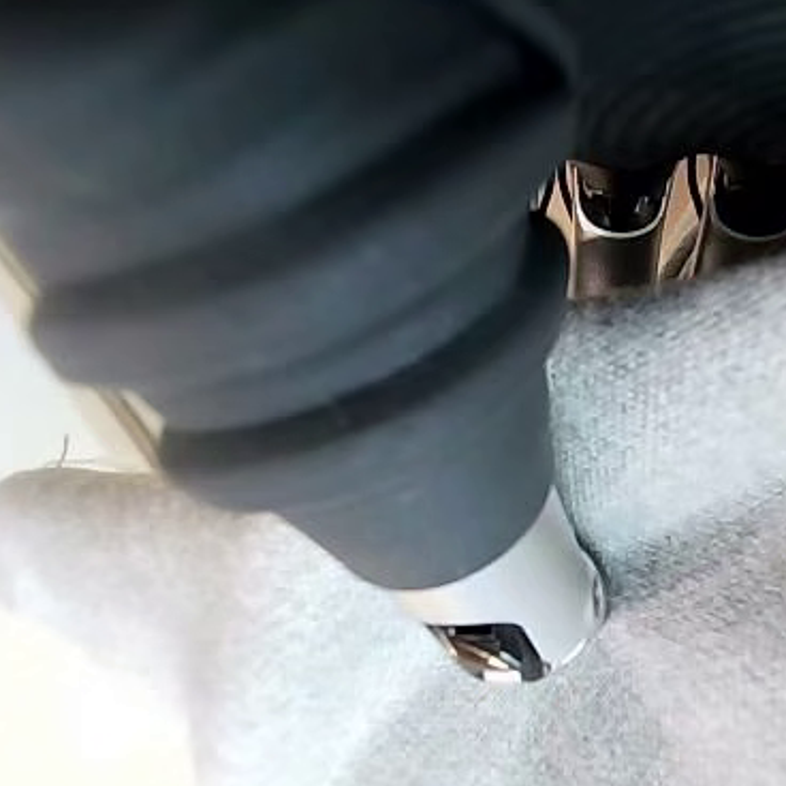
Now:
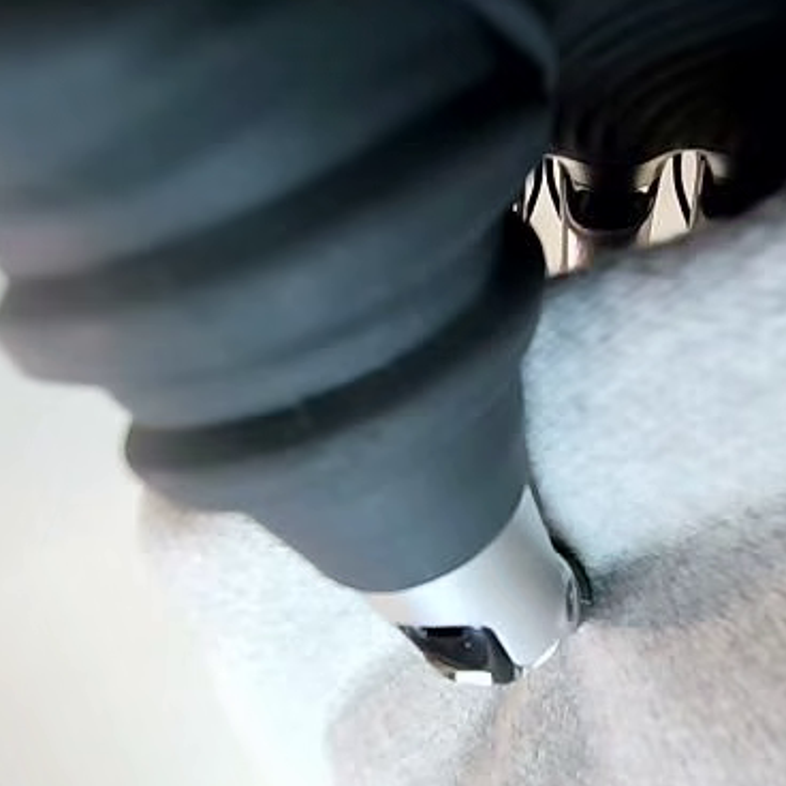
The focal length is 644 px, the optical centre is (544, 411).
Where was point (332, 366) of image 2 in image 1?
moved
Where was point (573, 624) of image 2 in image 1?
moved
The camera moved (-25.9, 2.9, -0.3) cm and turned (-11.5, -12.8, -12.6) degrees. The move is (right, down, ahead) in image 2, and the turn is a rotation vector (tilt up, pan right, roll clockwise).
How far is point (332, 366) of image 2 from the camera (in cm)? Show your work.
Match in image 1: it moved, so can't triangulate
Depth by eye ~ 6.0 cm
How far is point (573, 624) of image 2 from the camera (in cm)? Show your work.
Match in image 1: it moved, so can't triangulate
Depth by eye ~ 10.7 cm
